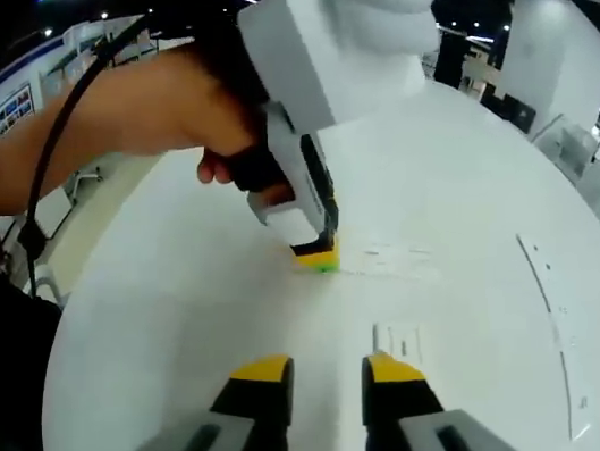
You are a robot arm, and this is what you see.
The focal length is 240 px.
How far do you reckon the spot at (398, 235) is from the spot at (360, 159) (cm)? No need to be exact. 16
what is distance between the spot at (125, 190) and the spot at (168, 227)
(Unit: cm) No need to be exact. 16
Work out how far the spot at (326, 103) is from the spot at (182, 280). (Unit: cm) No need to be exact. 19
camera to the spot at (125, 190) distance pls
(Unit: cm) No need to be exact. 31
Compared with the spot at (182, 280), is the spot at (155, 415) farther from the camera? no
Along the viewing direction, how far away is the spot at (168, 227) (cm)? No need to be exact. 25
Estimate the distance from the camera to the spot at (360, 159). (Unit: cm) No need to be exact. 35
